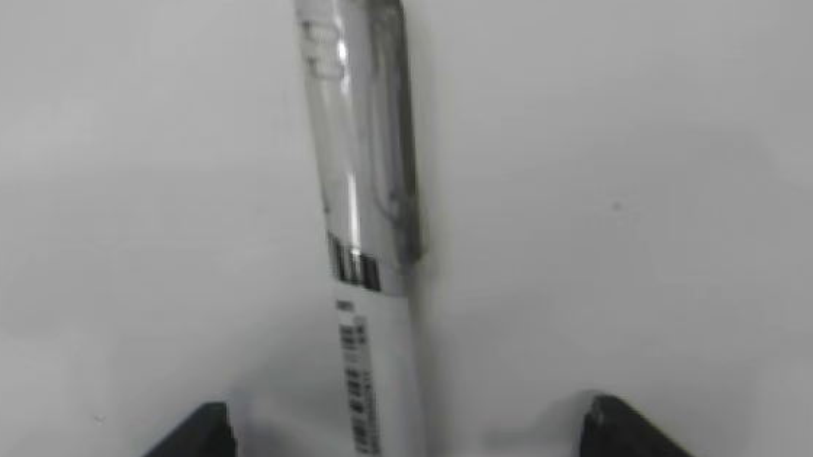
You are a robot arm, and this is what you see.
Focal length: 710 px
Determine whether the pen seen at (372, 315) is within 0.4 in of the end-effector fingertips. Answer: No.
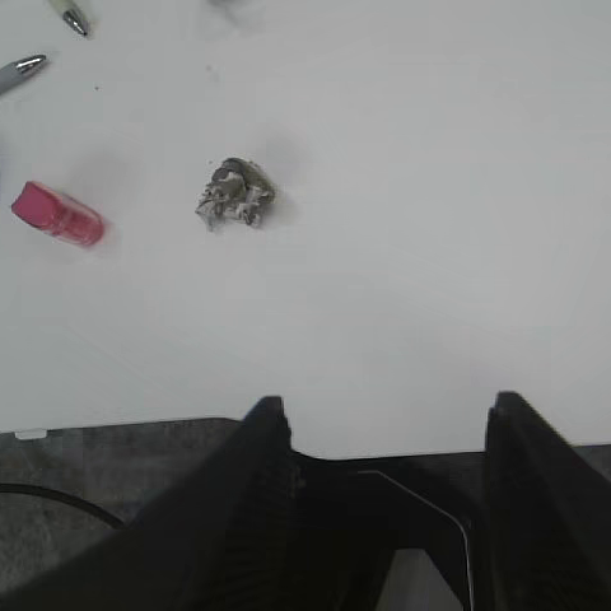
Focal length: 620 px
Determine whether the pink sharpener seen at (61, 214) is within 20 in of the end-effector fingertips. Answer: Yes.
